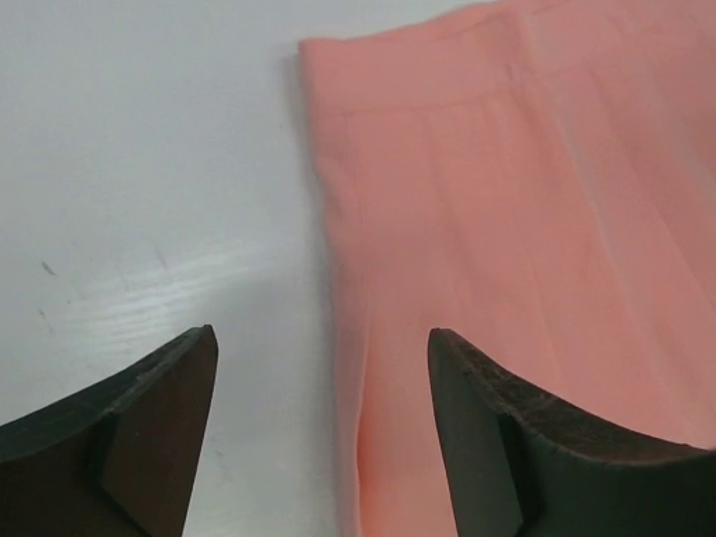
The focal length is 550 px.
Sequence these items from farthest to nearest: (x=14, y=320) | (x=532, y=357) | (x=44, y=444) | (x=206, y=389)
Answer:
(x=532, y=357) → (x=14, y=320) → (x=206, y=389) → (x=44, y=444)

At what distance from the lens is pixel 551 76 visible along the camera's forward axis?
1.054 ft

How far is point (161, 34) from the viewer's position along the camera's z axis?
277 millimetres

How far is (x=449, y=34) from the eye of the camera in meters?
0.31

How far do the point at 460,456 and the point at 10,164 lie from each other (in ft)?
0.84

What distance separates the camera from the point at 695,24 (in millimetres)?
344

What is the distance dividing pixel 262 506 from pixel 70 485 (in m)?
0.22

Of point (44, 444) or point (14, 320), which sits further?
point (14, 320)

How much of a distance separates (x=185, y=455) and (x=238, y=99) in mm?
209

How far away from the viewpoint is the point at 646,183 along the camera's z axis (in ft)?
1.08

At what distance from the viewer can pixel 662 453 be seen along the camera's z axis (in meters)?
0.06

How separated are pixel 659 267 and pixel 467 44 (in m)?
0.17

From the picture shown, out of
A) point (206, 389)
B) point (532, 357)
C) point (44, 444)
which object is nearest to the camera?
point (44, 444)

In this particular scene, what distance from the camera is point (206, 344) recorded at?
13.9 cm

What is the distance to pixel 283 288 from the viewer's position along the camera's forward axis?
11.15 inches

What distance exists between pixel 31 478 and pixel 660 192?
1.166 ft

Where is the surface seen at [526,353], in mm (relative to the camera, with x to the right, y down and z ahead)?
(94, 48, 308)

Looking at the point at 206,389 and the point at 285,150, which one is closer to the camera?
the point at 206,389

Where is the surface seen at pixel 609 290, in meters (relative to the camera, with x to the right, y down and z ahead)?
(0.146, 0.013, 0.321)

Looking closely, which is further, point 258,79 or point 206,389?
point 258,79

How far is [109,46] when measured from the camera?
27.1 centimetres

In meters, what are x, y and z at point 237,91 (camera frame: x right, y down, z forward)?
(-0.063, -0.092, 0.284)
